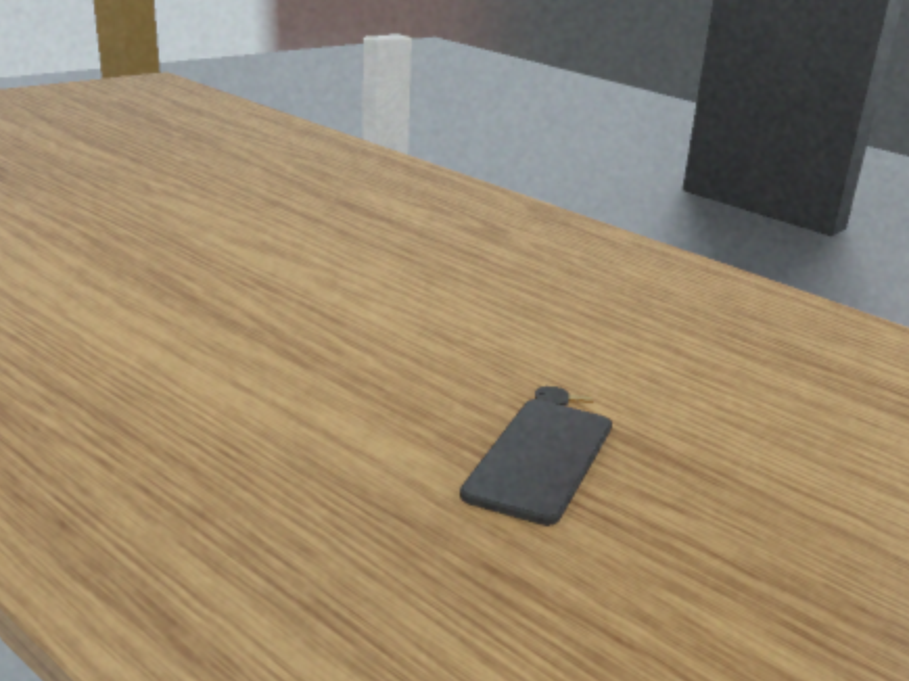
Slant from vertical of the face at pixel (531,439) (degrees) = 90 deg
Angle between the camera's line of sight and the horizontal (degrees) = 26 deg
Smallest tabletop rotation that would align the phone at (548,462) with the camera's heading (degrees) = 22 deg
